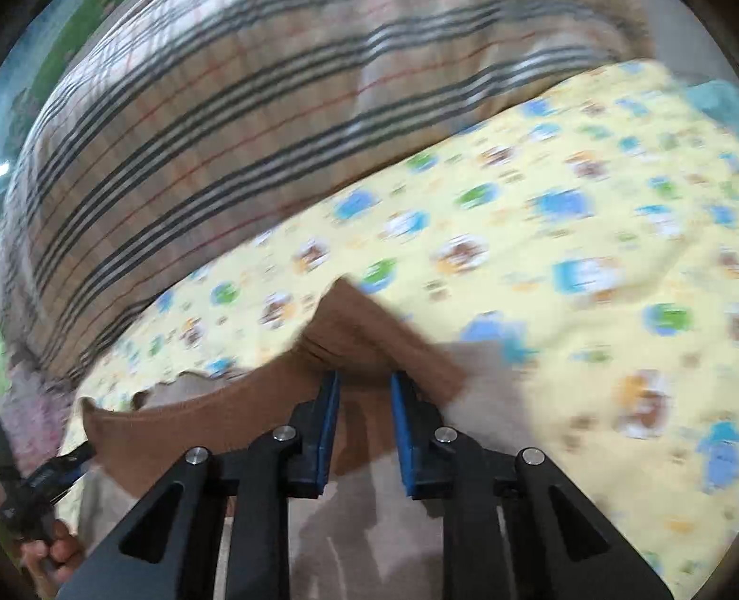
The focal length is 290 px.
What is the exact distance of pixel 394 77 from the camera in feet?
0.64

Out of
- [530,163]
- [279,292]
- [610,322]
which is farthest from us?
[279,292]

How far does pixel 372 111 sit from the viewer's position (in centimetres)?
21.2

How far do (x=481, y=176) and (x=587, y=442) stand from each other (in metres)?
0.18

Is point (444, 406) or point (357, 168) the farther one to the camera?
point (357, 168)

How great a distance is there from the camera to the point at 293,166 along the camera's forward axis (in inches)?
9.24

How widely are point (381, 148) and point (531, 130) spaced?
0.434 feet

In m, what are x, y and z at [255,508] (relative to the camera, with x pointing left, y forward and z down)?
(0.025, 0.049, 0.047)

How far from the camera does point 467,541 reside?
0.04 m

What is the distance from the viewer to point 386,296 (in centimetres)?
17.2

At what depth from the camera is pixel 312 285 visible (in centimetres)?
20.7

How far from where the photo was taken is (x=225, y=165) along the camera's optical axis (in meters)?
0.22

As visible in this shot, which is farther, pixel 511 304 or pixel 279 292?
pixel 279 292

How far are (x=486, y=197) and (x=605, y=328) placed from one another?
113mm

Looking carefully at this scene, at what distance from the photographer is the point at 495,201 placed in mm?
165

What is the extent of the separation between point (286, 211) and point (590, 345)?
259 millimetres

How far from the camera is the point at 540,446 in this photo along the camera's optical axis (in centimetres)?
8.9

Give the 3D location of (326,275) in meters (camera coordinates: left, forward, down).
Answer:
(0.030, 0.205, -0.018)

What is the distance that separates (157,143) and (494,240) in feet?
0.95

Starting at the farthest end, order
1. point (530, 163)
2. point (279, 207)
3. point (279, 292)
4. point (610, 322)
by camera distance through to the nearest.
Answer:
point (279, 207)
point (279, 292)
point (530, 163)
point (610, 322)

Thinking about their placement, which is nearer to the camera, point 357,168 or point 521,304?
point 521,304

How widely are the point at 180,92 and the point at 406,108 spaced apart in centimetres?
20.0

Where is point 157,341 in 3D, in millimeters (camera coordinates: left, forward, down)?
(214, 236, 41)
